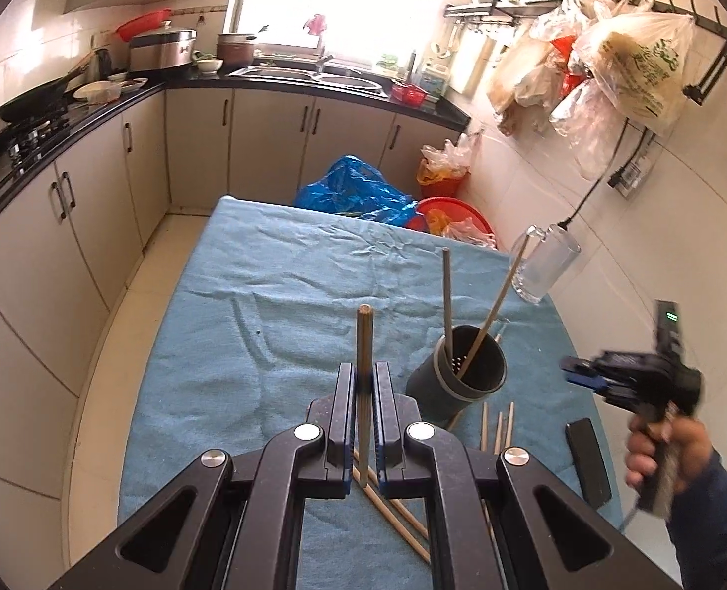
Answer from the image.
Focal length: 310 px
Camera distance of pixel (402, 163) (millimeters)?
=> about 1399 millimeters
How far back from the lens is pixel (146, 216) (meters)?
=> about 1.163 meters
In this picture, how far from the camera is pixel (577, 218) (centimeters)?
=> about 65.5 centimeters
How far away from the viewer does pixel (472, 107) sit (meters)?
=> about 1.188 meters
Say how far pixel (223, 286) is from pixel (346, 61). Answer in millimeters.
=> about 1750 millimeters
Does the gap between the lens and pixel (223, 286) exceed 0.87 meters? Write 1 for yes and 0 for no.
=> 0
